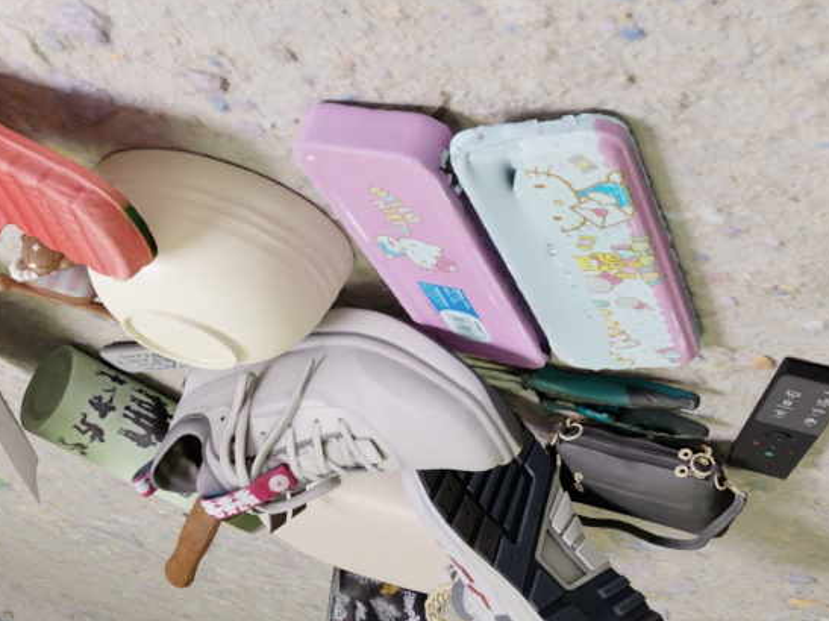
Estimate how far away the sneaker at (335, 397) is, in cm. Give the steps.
Edges: (149, 481), (509, 407)
Physical size across the line of sight ≈ 21.2 cm
Apparent size = √((509 − 149)² + (481 − 407)²) = 368 px
Focal length ≈ 1390 px
Distance from the camera = focal length × physical size ÷ apparent size = 1390 × 21.2 ÷ 368 = 80.1 cm
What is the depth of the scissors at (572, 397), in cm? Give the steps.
Edges: (471, 366), (699, 398)
Physical size across the line of sight ≈ 13.4 cm
Apparent size = √((699 − 471)² + (398 − 366)²) = 230 px
Distance from the camera = focal length × physical size ÷ apparent size = 1390 × 13.4 ÷ 230 = 81.0 cm
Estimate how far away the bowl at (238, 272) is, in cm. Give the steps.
Edges: (91, 272), (352, 272)
Physical size across the line of sight ≈ 14.2 cm
Apparent size = 352 − 91 = 261 px
Distance from the camera = focal length × physical size ÷ apparent size = 1390 × 14.2 ÷ 261 = 75.6 cm
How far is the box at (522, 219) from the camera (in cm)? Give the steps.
Edges: (305, 117), (695, 354)
Physical size across the line of sight ≈ 21.4 cm
Apparent size = √((695 − 305)² + (354 − 117)²) = 456 px
Distance from the camera = focal length × physical size ÷ apparent size = 1390 × 21.4 ÷ 456 = 65.2 cm
